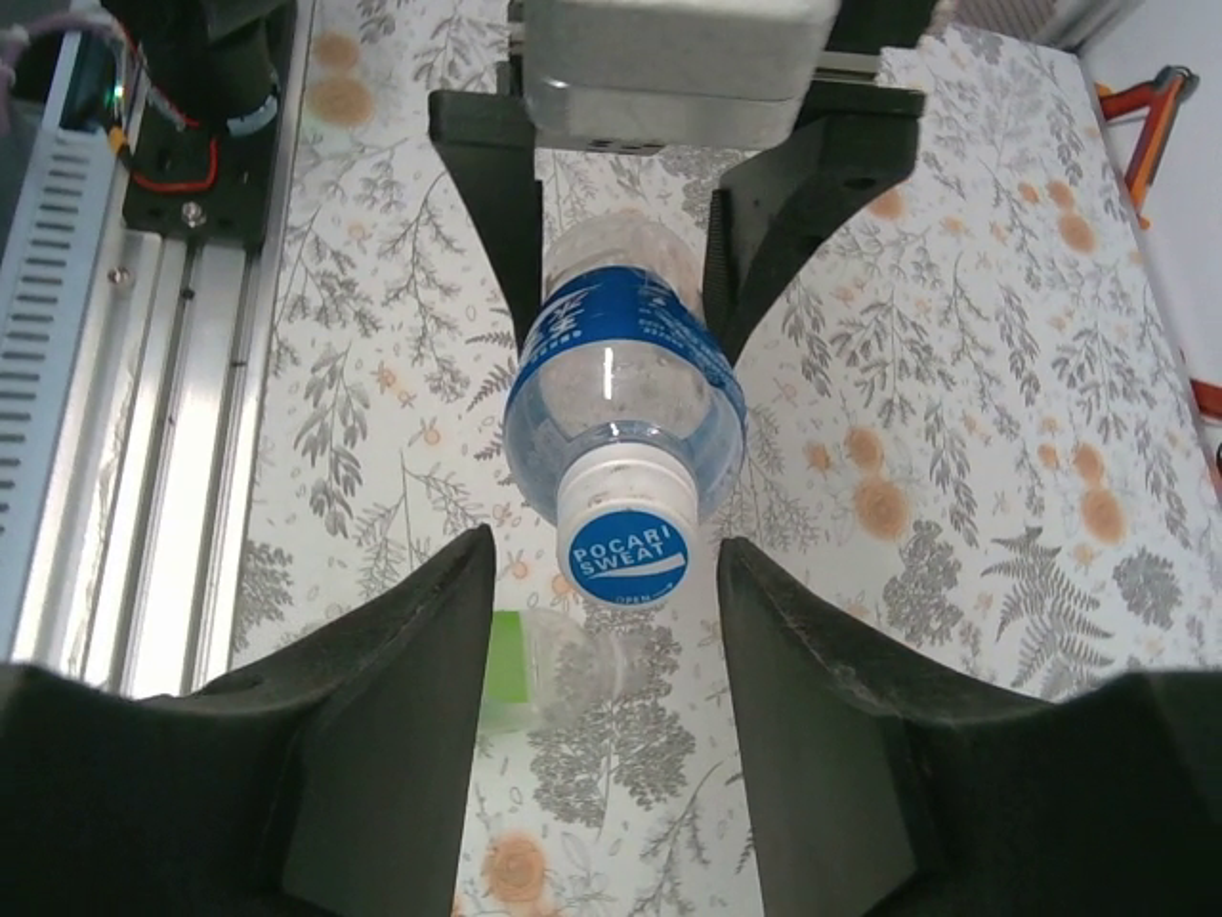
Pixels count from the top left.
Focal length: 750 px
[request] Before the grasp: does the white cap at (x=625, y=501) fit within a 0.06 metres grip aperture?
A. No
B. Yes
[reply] B
